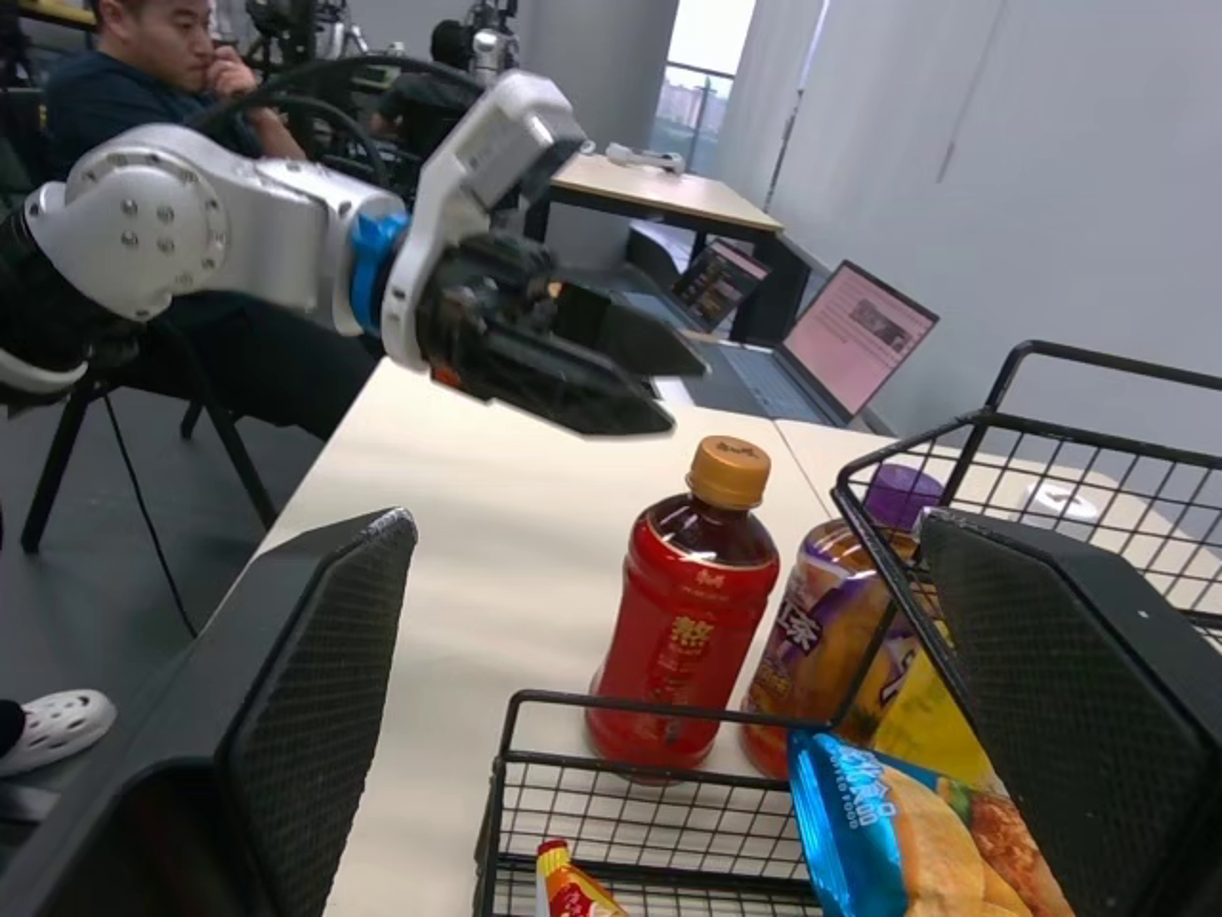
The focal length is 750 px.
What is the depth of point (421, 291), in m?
0.292
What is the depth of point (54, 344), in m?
0.299
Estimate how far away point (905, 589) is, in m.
0.186
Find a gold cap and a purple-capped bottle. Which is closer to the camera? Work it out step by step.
Gold cap: pixel (728, 478), depth: about 28.8 cm
Purple-capped bottle: pixel (833, 606), depth: about 32.0 cm
Depths: 28.8 < 32.0
Answer: gold cap
